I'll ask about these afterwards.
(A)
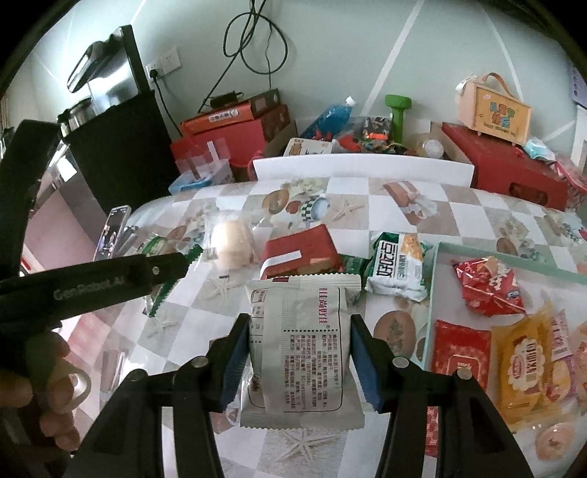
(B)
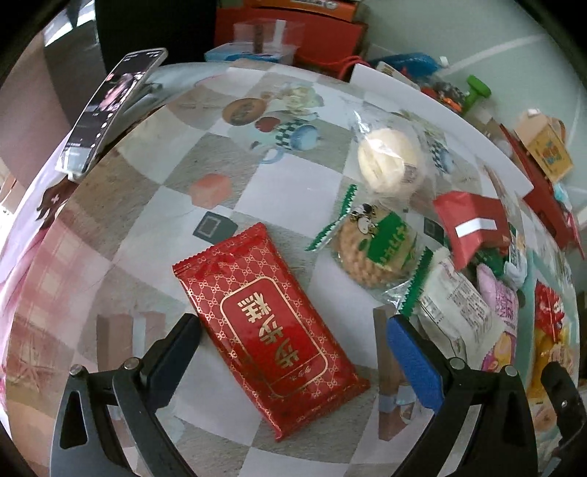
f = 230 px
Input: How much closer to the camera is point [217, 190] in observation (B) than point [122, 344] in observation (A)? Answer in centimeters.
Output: 6.2 centimeters
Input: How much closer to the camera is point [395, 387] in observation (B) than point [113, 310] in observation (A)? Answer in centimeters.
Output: 12.6 centimeters
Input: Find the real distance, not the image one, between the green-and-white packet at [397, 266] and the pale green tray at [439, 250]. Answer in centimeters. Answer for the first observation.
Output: 5.5 centimeters
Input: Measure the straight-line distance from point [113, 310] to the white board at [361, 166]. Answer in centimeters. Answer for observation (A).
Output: 44.9 centimeters
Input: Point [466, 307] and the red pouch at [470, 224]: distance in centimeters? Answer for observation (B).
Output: 5.8 centimeters
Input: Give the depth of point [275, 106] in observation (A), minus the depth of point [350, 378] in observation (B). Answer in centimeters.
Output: 41.9 centimeters
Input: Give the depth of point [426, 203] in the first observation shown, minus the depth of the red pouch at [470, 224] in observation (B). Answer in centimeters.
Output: 14.9 centimeters
